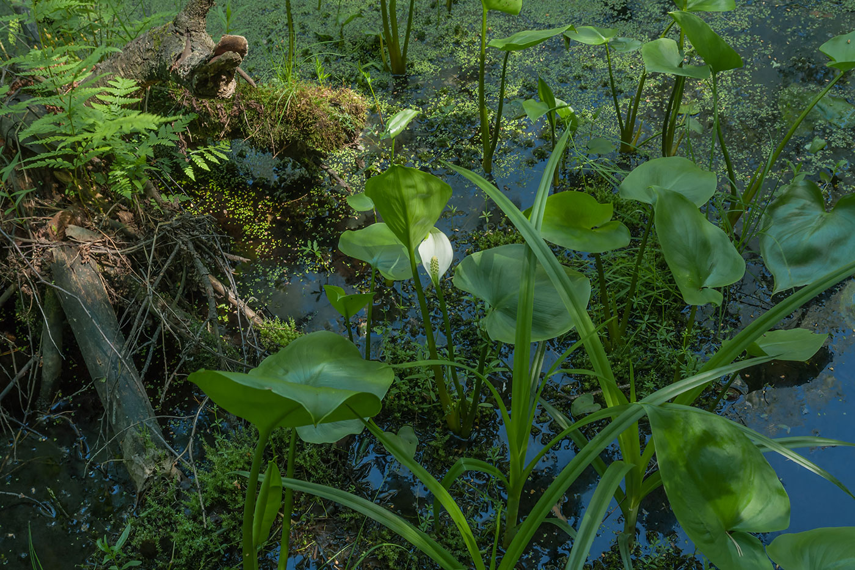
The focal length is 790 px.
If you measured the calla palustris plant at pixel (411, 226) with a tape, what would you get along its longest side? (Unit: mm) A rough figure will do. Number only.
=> 242
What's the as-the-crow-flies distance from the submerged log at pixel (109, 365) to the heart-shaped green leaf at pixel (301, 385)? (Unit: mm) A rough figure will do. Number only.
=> 457
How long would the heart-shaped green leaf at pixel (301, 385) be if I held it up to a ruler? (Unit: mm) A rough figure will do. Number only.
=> 145
